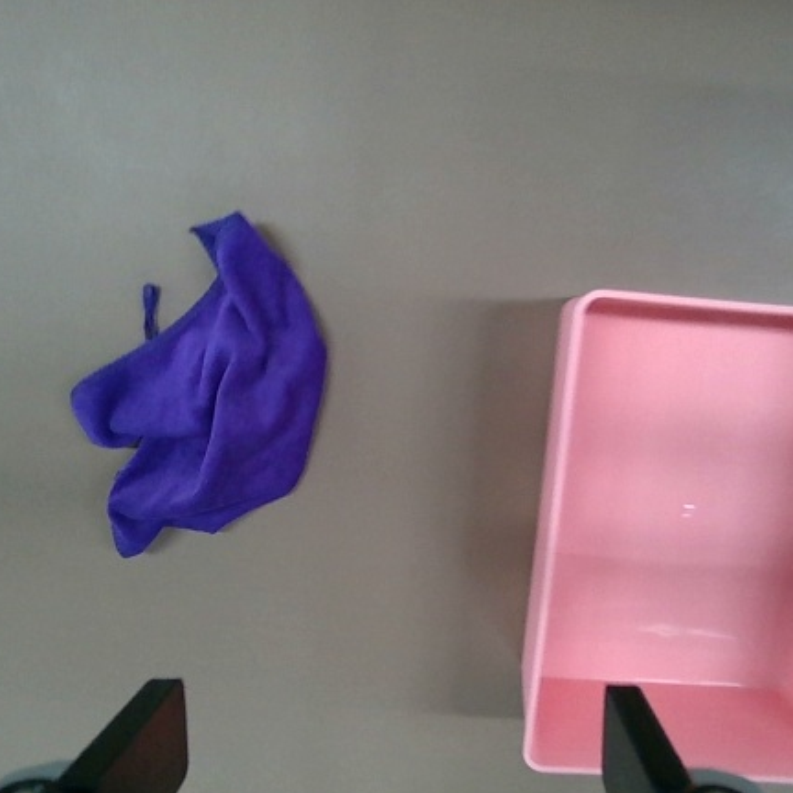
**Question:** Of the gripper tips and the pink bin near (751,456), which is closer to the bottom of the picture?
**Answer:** the gripper tips

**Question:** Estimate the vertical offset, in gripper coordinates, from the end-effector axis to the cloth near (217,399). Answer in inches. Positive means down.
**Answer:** -2.0

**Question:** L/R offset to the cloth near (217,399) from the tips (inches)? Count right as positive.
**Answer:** -5.5

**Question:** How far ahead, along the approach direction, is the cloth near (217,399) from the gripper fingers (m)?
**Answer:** 0.314

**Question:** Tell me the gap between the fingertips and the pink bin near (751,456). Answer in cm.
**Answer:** 43.2

